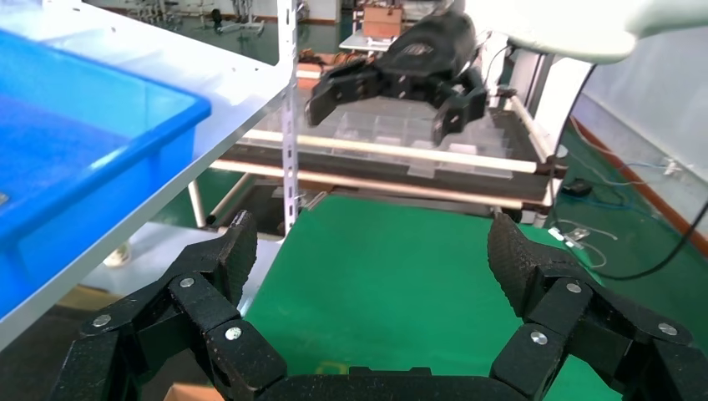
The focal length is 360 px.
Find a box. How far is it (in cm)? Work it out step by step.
Pixel: (381, 17)
Endpoints: (363, 21), (401, 23)
Size in the image = sqrt((401 - 363)^2 + (23 - 21)^2) = 38 px
True size ≈ 28.7 cm
Depth = focal length * true size / size in the image = 360 * 28.7 / 38 = 271.9 cm
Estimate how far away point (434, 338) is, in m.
0.523
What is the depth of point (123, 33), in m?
0.581
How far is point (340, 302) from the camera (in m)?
0.568
